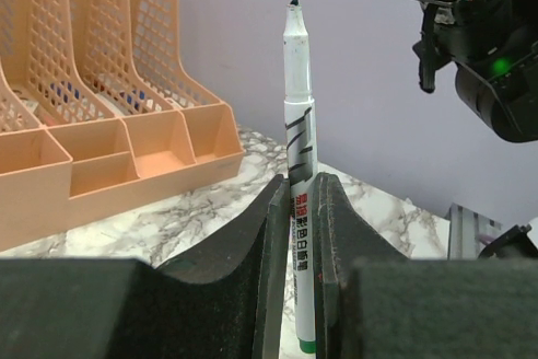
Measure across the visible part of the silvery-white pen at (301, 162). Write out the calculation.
Real size ≈ 12.5 cm
Edge pixels: (293, 0), (312, 352)
Size in the image = √((312 − 293)² + (352 − 0)²) = 353 px
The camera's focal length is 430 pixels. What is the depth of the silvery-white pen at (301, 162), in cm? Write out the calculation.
Distance = focal length × real size ÷ size in the image = 430 × 12.5 ÷ 353 = 15.2 cm
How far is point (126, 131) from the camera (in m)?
0.49
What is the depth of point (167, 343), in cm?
4.1
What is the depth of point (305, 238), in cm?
14.8
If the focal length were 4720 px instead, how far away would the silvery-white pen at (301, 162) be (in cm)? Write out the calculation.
Distance = focal length × real size ÷ size in the image = 4720 × 12.5 ÷ 353 = 167.1 cm
